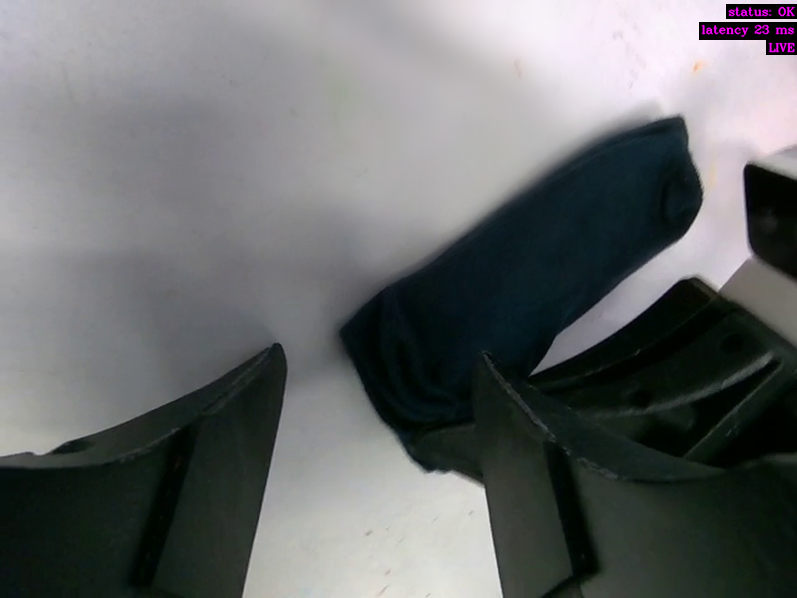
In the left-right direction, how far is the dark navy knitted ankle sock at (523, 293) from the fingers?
Just about 54 mm right.
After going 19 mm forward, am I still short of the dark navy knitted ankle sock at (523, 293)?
Yes.
